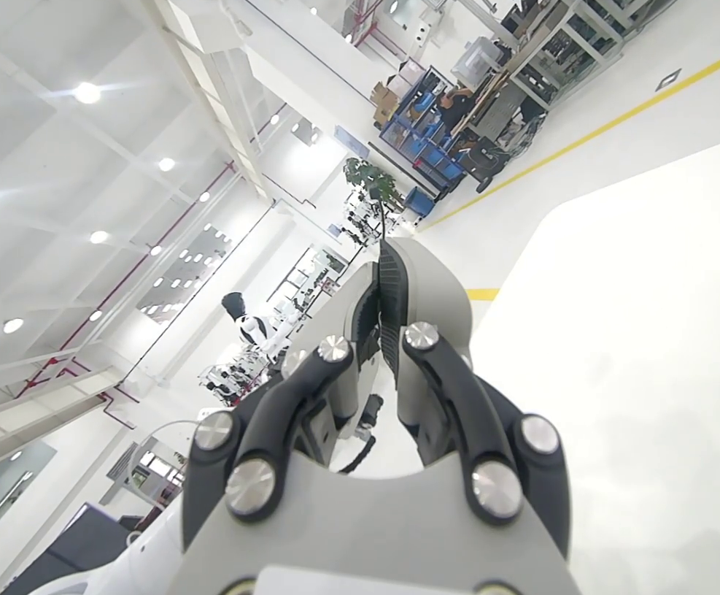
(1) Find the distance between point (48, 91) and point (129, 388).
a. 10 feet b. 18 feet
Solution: b. 18 feet
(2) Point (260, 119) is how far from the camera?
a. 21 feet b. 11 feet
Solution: a. 21 feet
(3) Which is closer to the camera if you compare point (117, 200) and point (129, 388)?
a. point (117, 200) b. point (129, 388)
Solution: a. point (117, 200)
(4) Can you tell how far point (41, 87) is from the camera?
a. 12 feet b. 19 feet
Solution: a. 12 feet
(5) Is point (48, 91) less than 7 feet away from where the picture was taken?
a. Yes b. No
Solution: b. No
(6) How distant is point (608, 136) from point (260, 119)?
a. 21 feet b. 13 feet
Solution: a. 21 feet
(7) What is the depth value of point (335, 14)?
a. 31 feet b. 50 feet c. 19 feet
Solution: c. 19 feet
